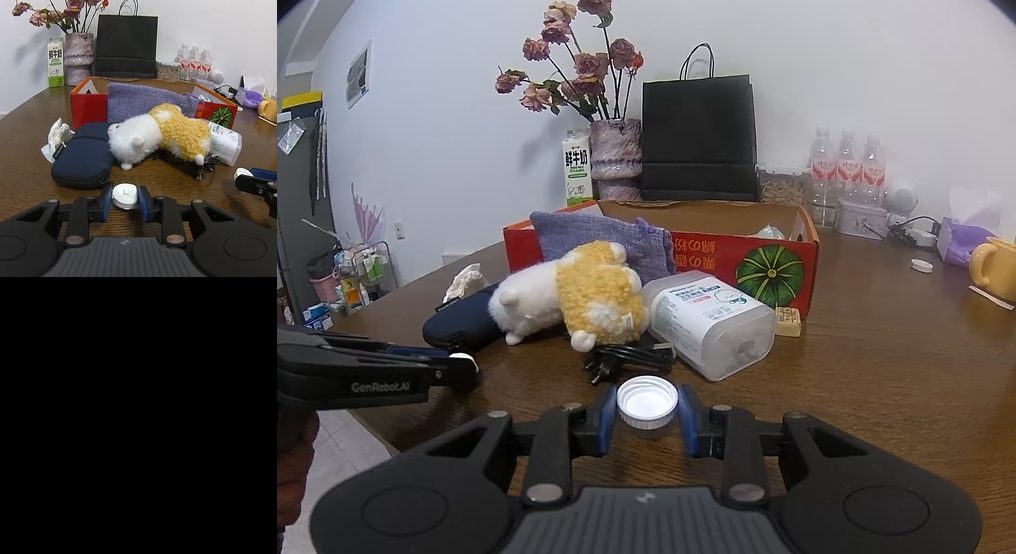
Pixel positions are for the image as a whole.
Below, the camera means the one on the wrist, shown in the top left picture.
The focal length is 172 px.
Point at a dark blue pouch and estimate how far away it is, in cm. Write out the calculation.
Pixel: (83, 154)
Edges: (58, 155), (113, 156)
Span in the image = sqrt((113 - 58)**2 + (156 - 155)**2) = 55 px
True span ~ 6.8 cm
Distance = focal length * true span / span in the image = 172 * 6.8 / 55 = 21.3 cm
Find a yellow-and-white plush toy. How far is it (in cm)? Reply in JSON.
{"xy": [161, 134], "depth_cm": 21.6}
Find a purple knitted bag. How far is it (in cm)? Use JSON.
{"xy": [145, 104], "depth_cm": 25.6}
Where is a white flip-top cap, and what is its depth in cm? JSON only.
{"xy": [125, 196], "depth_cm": 14.7}
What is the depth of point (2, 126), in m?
0.331
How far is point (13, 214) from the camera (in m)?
0.144
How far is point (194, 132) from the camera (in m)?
0.195
